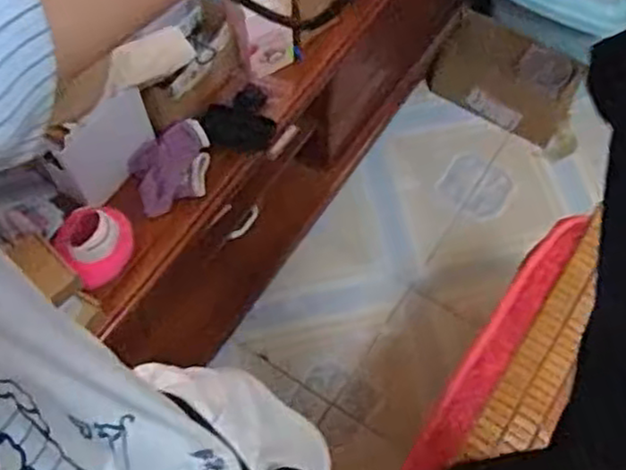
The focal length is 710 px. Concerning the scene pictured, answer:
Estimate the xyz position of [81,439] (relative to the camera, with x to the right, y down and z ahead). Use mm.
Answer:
(-93, 82, 283)

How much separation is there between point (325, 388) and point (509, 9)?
865 millimetres

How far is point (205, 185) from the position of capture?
3.138ft

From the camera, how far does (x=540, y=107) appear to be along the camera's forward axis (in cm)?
159.8

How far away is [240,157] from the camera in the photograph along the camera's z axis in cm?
97.3

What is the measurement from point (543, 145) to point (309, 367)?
0.734m

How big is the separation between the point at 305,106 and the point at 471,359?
416 mm

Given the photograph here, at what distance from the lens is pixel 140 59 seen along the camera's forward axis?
83.9 cm

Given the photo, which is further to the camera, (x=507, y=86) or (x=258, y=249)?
(x=507, y=86)

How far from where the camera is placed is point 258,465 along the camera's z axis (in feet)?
1.616

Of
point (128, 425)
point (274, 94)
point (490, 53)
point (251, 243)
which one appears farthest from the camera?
point (490, 53)

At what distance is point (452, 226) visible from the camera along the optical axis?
62.48 inches

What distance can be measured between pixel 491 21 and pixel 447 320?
2.109 feet

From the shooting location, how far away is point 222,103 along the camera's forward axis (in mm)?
1006

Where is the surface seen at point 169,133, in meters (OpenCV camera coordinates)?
(-0.195, -0.137, 0.959)

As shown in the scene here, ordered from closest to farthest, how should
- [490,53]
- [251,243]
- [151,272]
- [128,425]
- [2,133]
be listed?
1. [2,133]
2. [128,425]
3. [151,272]
4. [251,243]
5. [490,53]

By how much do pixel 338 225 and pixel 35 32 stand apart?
1.365 m

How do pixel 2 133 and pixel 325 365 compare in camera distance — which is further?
pixel 325 365

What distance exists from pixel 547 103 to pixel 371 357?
0.692 metres

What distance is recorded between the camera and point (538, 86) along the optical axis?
1577mm

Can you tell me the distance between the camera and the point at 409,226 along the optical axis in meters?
1.586

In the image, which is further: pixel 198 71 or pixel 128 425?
pixel 198 71

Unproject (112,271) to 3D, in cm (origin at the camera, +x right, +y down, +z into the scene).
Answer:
(-25.2, 4.6, 88.1)
